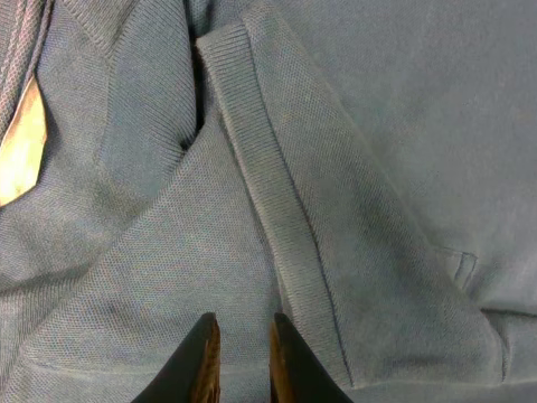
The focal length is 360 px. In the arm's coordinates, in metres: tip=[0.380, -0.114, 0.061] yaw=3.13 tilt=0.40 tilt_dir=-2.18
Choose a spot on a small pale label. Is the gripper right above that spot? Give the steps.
Small pale label: at (17, 166)
Going straight down, the gripper lands at: (214, 266)
Error right in the image ≈ -0.073 m
Error up in the image ≈ 0.040 m
Image right, in the arm's axes = (cos(yaw), sin(yaw)) = (cos(3.13), sin(3.13)) = (-1.000, 0.012)
Image up, in the arm's axes = (-sin(yaw), cos(yaw)) = (-0.012, -1.000)
Move = error right * image right + error up * image up = -0.073 * (-1.000, 0.012) + 0.040 * (-0.012, -1.000) = (0.073, -0.041) m
Goal = tip + move = (0.380, -0.114) + (0.073, -0.041) = (0.453, -0.155) m
Length of the move = sqrt(0.073^2 + (-0.041)^2) = 0.084 m
Lined up (within 0.02 m)? 0.084 >= 0.02, so no
